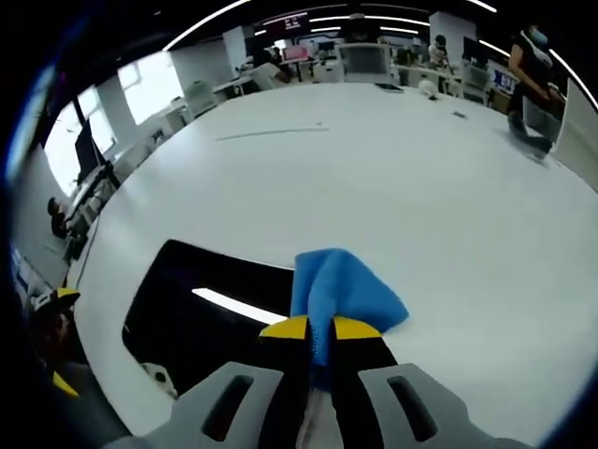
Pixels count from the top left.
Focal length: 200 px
Between pixel 330,235 and the cloth @ 341,287, the distance is 0.08 m.
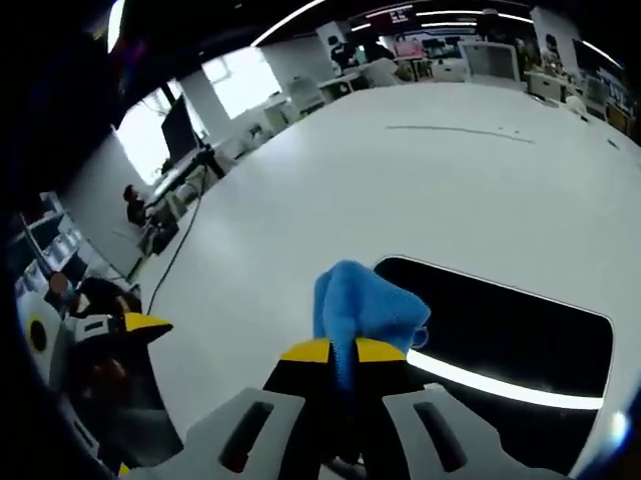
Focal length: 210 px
Between the blue cleaning cloth @ 363,300 and pixel 386,277, the distance is 0.05 m.
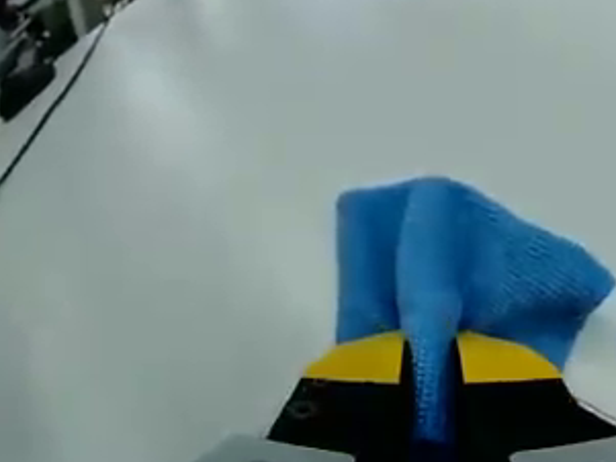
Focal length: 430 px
Between pixel 267,95 and the blue cloth @ 457,268, the distance is 0.18 m.
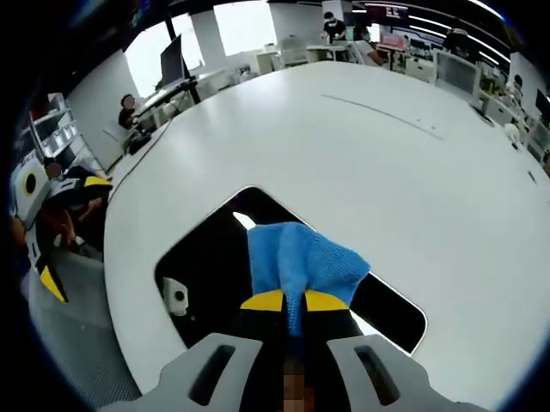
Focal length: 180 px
Between the round white table @ 361,146 and pixel 370,95, the distance is 0.26 m.
